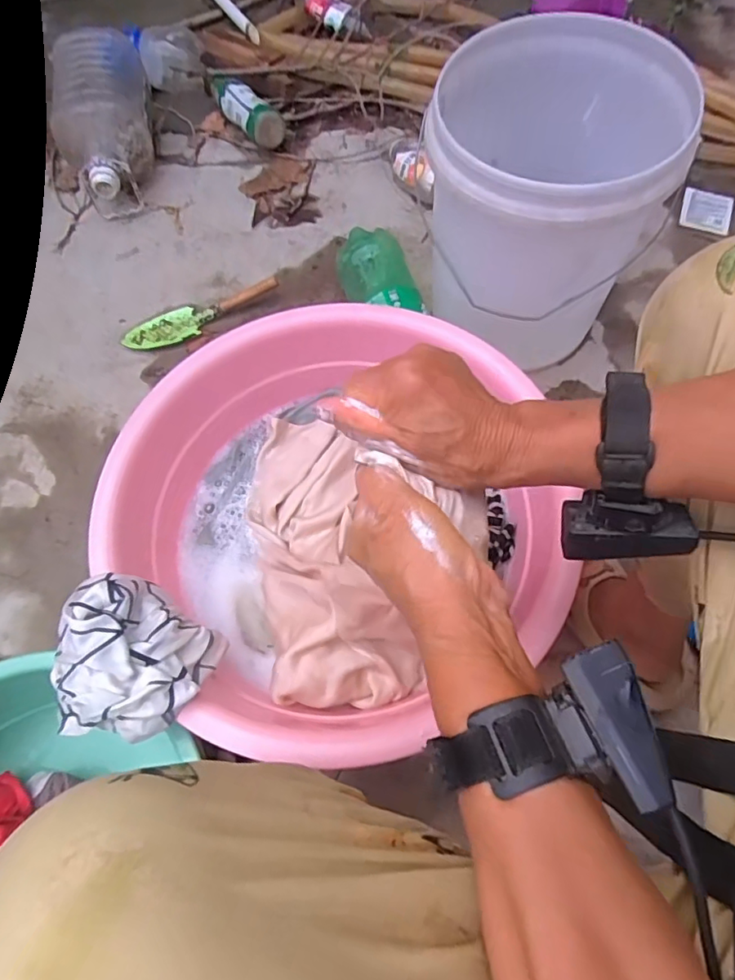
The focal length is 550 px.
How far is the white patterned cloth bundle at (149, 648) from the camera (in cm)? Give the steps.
Edges: (54, 654), (223, 654)
True span ≈ 14.8 cm
Span in the image = 223 − 54 = 169 px
Distance from the camera = focal length × true span / span in the image = 550 × 14.8 / 169 = 48.2 cm
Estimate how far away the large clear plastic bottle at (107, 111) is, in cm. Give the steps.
Edges: (89, 27), (109, 217)
True span ≈ 33.7 cm
Span in the image = √((109 − 89)² + (217 − 27)²) = 191 px
Distance from the camera = focal length × true span / span in the image = 550 × 33.7 / 191 = 97.0 cm
